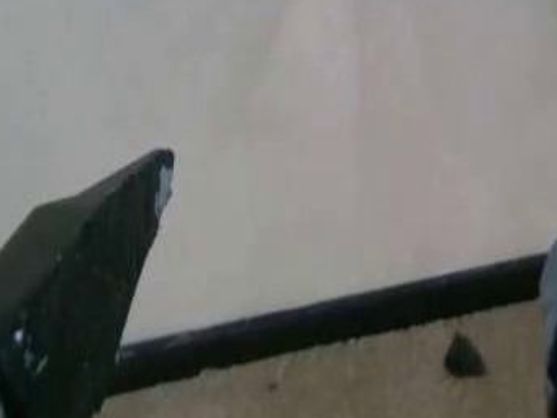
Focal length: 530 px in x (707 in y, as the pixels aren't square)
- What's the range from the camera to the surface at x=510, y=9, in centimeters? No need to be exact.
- Around 45 cm
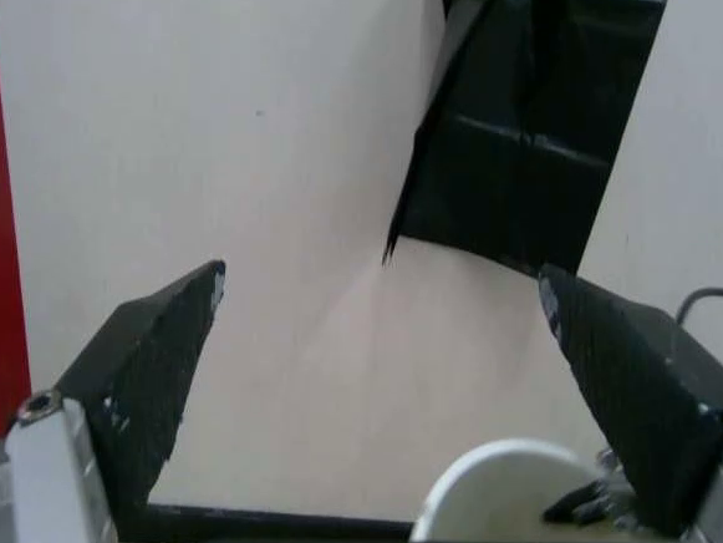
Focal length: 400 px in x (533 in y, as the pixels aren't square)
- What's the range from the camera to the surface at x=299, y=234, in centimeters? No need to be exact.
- Around 51 cm
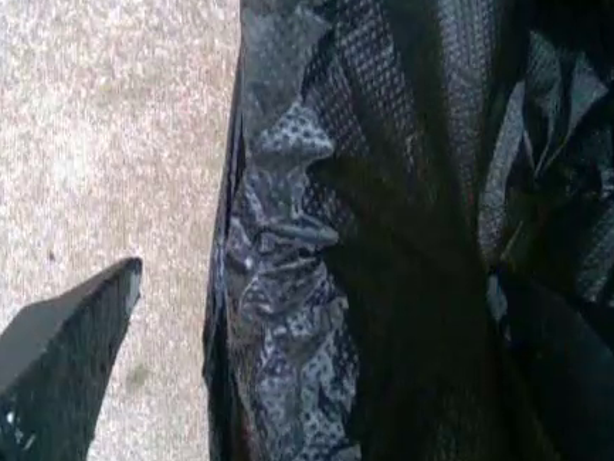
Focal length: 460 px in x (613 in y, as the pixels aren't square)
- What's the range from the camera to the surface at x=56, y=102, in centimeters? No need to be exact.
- Around 37 cm
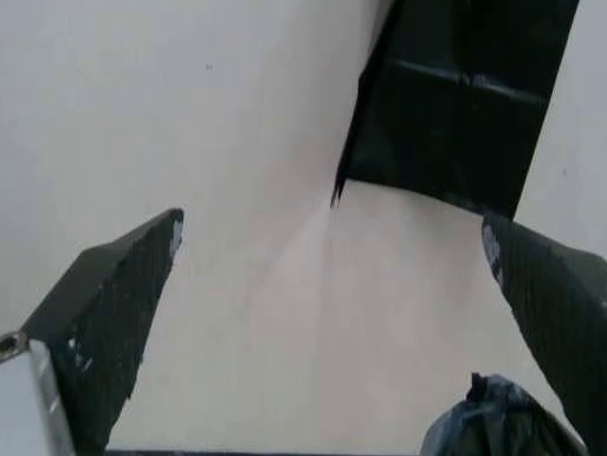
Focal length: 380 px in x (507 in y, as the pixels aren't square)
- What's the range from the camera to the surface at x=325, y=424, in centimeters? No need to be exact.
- Around 63 cm
